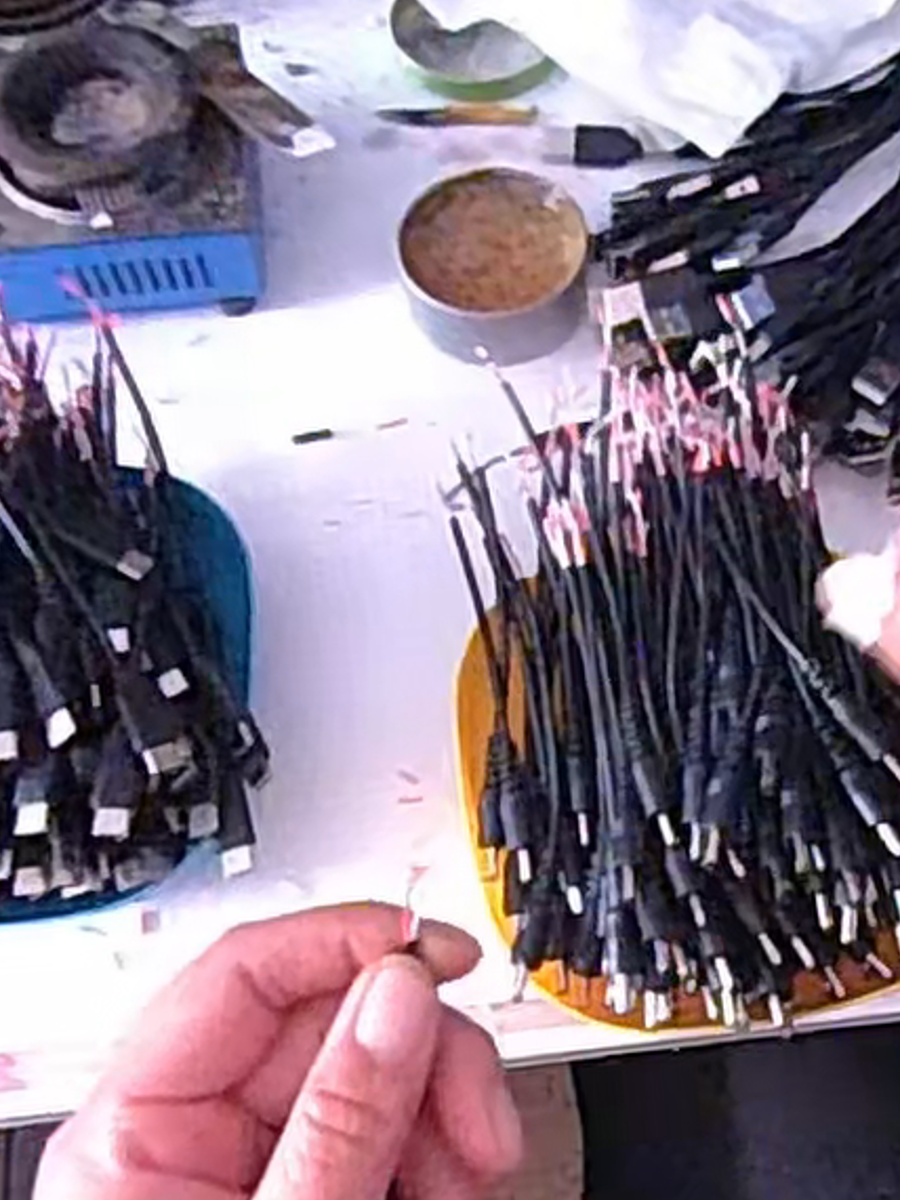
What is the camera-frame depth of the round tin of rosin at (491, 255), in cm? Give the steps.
Edge pixels: (499, 167), (500, 367)
True size parallel to the image plane ≈ 6.9 cm
Size in the image = √((500 - 499)² + (367 - 167)²) = 200 px
Focal length ≈ 1430 px
Depth = focal length · true size / size in the image = 1430 · 6.9 / 200 = 49.3 cm
